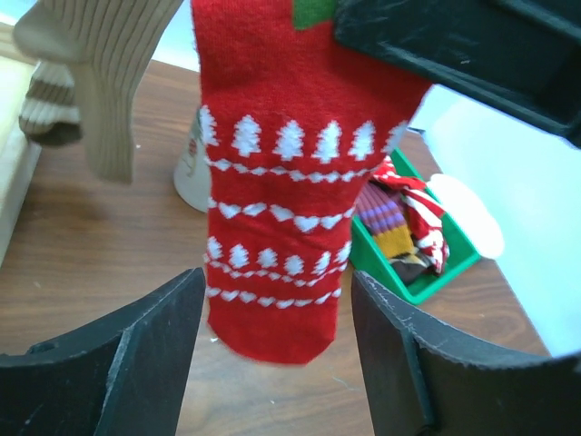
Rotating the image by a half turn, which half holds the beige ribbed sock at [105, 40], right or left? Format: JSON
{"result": "right"}
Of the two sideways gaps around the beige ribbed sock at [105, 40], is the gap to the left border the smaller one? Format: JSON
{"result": "yes"}
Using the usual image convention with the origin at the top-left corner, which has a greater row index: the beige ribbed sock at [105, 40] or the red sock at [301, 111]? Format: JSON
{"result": "the red sock"}
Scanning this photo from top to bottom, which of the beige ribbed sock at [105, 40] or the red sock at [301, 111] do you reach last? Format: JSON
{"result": "the red sock"}
